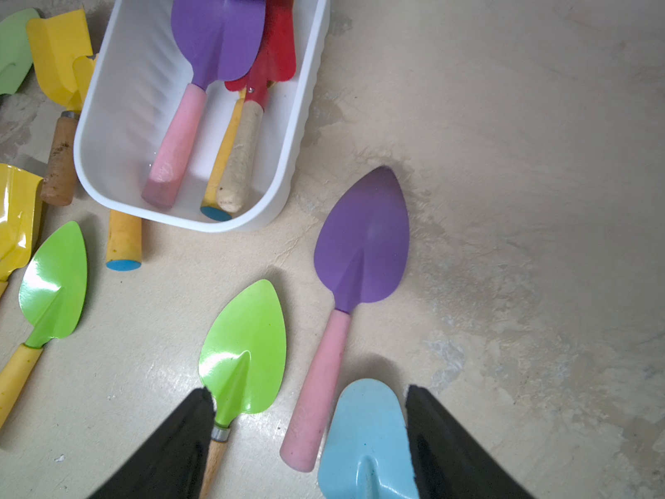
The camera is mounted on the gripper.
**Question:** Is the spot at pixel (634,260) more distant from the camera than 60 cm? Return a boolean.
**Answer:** False

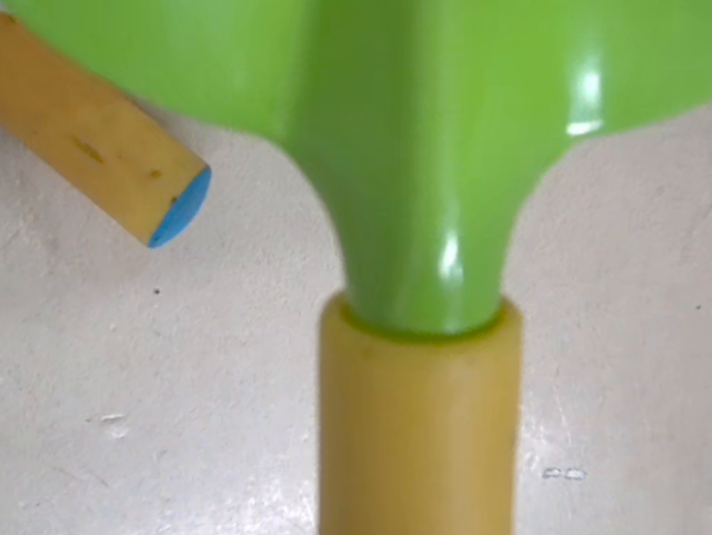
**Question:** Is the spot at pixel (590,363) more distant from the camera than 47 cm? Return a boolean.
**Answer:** False

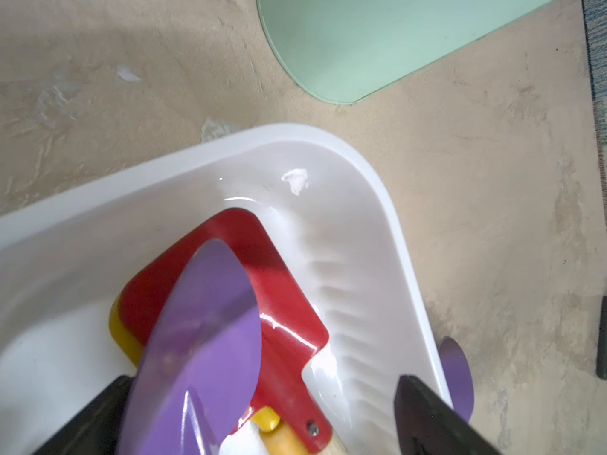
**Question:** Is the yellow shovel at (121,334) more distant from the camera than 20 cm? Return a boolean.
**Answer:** False

